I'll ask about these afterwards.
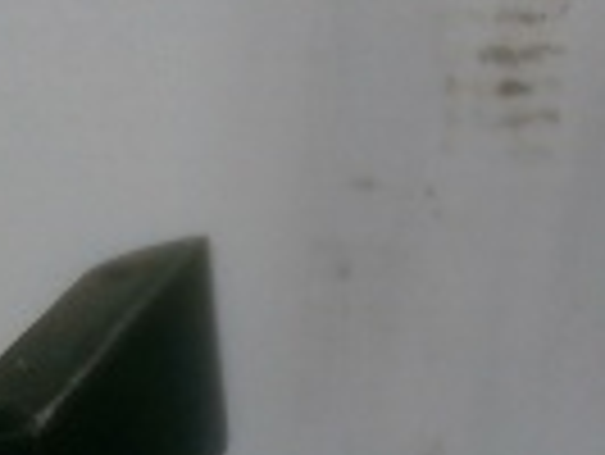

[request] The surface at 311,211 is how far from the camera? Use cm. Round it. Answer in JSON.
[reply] {"estimate_cm": 36}
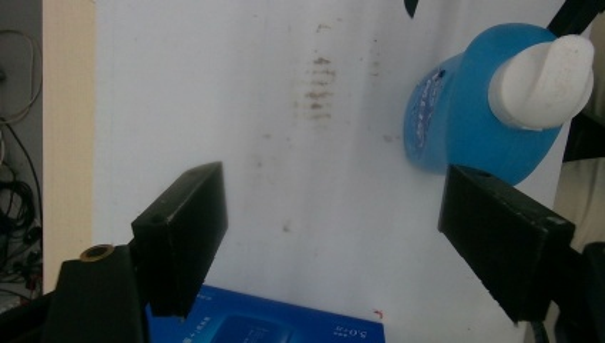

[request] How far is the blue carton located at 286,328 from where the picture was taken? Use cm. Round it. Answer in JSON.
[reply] {"estimate_cm": 31}
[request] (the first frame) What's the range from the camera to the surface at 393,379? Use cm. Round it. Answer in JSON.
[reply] {"estimate_cm": 35}
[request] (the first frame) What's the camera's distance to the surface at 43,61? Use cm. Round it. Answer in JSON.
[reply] {"estimate_cm": 39}
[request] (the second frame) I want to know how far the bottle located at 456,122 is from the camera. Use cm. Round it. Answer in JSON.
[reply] {"estimate_cm": 15}
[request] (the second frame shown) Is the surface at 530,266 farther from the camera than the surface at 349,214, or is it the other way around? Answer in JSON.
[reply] {"estimate": "surface at 349,214"}
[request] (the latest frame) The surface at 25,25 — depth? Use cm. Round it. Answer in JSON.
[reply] {"estimate_cm": 109}
